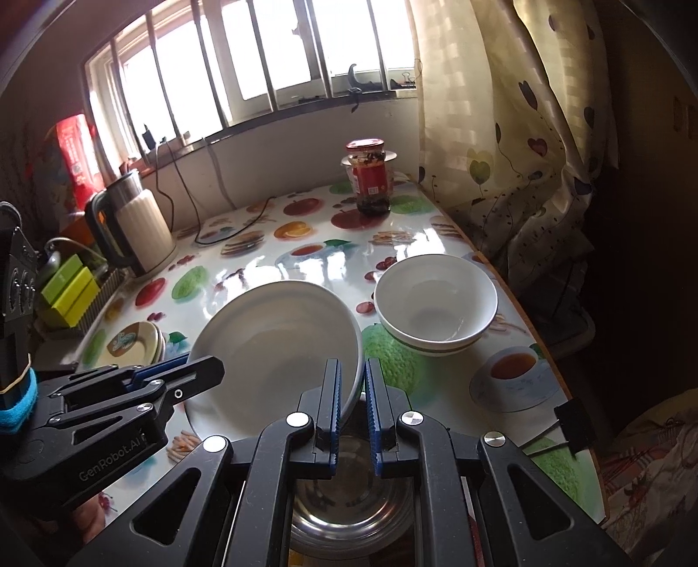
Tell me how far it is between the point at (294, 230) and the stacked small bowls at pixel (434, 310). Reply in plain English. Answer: roughly 0.328 m
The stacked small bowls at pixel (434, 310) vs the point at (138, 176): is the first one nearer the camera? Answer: Yep
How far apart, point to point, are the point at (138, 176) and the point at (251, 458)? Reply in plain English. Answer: Straight line: 0.639 m.
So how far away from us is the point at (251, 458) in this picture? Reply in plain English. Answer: Roughly 0.065 m from the viewpoint.
